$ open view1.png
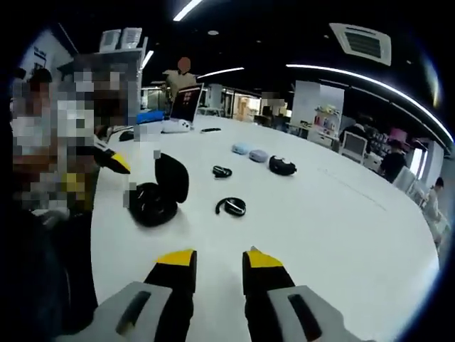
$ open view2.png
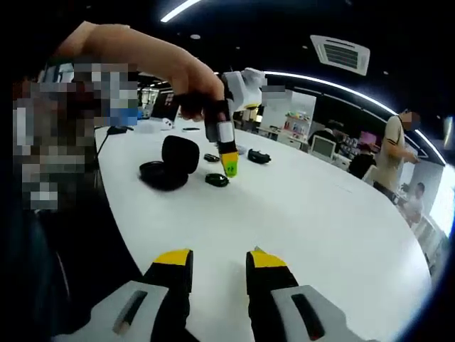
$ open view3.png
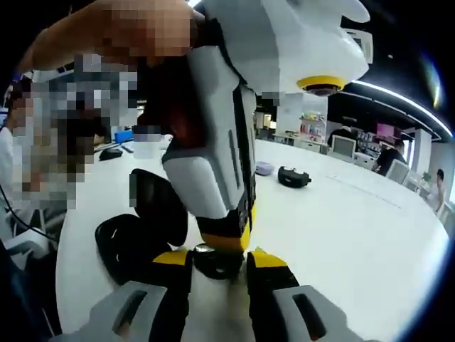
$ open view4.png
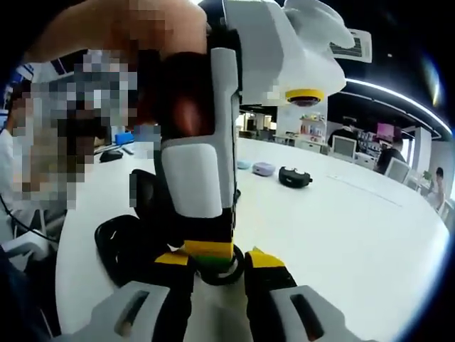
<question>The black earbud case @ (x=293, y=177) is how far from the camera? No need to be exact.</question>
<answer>11 inches.</answer>
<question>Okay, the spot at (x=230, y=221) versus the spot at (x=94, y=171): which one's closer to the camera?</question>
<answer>The spot at (x=230, y=221).</answer>
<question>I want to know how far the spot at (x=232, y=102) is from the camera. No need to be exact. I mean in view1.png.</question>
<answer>206 inches.</answer>
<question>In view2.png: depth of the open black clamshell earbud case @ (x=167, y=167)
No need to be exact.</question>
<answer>10 inches.</answer>
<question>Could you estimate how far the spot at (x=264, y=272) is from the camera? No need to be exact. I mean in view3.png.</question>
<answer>3 inches.</answer>
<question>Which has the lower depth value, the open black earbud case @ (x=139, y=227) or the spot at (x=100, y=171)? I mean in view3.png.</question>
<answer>The open black earbud case @ (x=139, y=227).</answer>
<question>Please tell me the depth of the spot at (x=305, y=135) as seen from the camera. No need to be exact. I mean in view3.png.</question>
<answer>129 inches.</answer>
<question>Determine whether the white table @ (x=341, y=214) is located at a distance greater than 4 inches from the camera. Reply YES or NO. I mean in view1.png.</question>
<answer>YES.</answer>
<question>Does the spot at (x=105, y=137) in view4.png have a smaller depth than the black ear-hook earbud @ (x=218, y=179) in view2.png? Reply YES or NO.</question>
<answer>NO.</answer>
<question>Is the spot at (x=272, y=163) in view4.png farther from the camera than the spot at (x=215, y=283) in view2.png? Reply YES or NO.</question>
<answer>YES.</answer>
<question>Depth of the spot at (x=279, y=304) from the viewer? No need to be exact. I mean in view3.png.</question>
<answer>2 inches.</answer>
